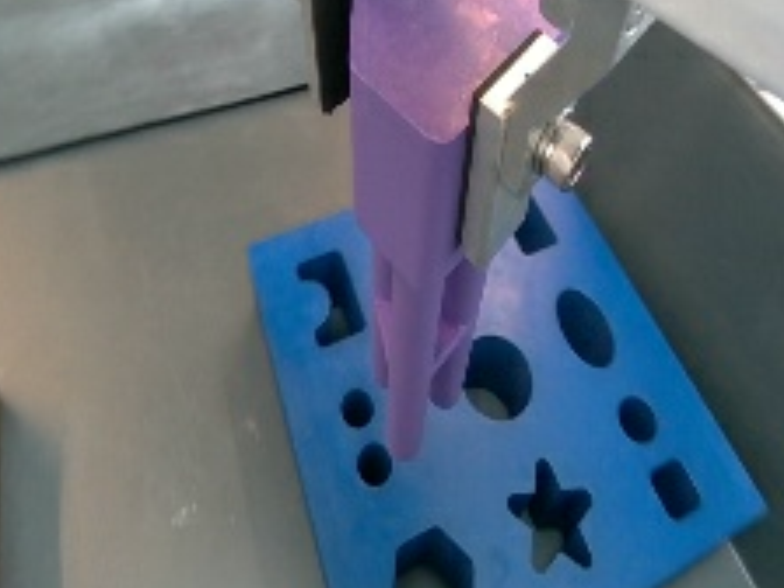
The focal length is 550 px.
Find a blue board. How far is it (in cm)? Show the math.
Location: (603, 453)
Edge pixels: (302, 484), (689, 387)
Size in pixels = sqrt((689 - 302)^2 + (484 - 387)^2) = 399 px
Physical size: about 23.1 cm
Distance = focal length * physical size / size in pixels = 550 * 23.1 / 399 = 31.8 cm
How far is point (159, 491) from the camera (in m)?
0.329
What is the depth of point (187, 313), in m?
0.388
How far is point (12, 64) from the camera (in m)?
0.438
